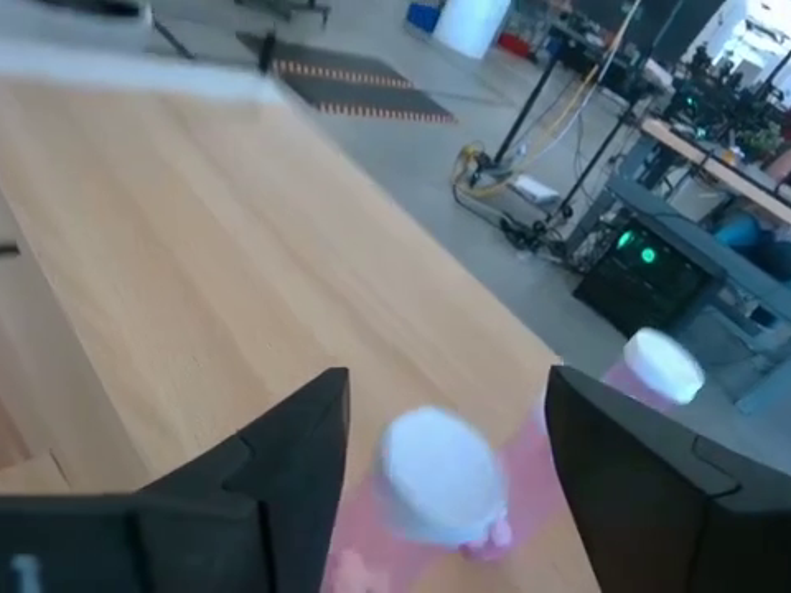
Operator: Is the white cap at column 658, row 356 at a distance of less than 200 millimeters from the tips of the gripper fingers?
(A) Yes
(B) No
Robot: A
